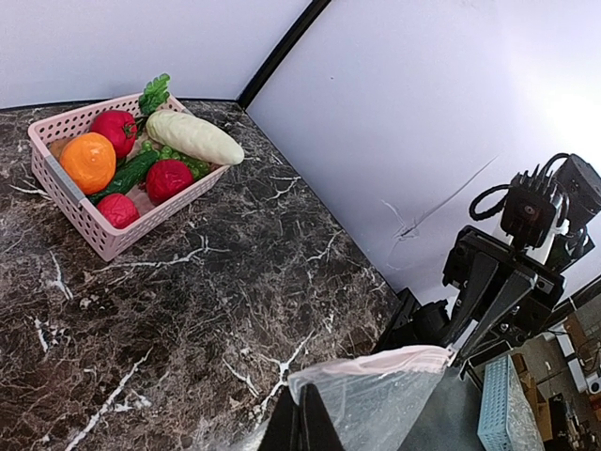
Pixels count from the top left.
depth to the spot at x=486, y=176 (metres): 0.651
distance between the spot at x=251, y=394 and the spot at x=84, y=275 (metres): 0.266
nearer to lens (the spot at x=502, y=377 / the spot at x=174, y=206): spot at x=174, y=206
